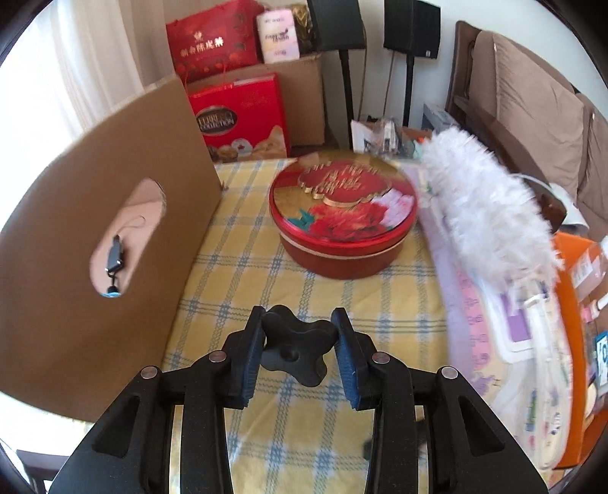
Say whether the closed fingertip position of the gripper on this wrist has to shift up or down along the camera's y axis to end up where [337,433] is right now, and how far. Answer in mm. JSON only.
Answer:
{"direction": "down", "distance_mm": 72}

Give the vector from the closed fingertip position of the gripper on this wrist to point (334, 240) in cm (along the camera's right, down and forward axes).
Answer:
(2.1, -4.3, 0.9)

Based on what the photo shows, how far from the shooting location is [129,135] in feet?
0.344

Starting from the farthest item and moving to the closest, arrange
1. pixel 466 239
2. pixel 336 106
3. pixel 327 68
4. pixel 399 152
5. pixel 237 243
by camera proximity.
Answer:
pixel 336 106 → pixel 327 68 → pixel 399 152 → pixel 237 243 → pixel 466 239

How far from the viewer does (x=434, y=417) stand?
2.03 inches

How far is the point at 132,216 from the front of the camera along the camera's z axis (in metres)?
0.256

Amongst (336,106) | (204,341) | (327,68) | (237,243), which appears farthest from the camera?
(336,106)

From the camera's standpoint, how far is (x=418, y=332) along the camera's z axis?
13.9 centimetres

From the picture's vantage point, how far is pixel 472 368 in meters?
0.098

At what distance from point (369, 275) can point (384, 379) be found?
10.8 centimetres

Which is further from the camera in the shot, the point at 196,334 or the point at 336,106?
the point at 336,106

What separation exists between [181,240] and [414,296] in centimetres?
18.6

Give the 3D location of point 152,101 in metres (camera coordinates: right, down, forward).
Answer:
(-0.103, -0.107, 0.117)

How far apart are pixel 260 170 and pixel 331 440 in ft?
0.904

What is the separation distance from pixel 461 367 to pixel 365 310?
0.079m

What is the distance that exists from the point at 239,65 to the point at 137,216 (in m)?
0.455

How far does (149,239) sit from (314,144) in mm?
598

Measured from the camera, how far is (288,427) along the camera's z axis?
0.113 m

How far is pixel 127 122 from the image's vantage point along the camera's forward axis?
100 millimetres

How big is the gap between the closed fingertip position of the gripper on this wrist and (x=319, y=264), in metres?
0.044

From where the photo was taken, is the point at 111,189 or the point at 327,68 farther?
the point at 327,68

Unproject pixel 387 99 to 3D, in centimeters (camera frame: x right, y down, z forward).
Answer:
(35.5, -60.1, 72.9)

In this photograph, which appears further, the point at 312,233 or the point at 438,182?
the point at 438,182

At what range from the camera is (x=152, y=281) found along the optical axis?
139mm

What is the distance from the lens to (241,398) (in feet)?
0.205

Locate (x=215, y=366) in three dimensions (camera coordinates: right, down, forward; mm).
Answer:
(-28, 39, 71)

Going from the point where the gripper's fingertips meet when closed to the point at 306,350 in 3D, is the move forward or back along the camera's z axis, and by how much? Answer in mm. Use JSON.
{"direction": "back", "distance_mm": 29}
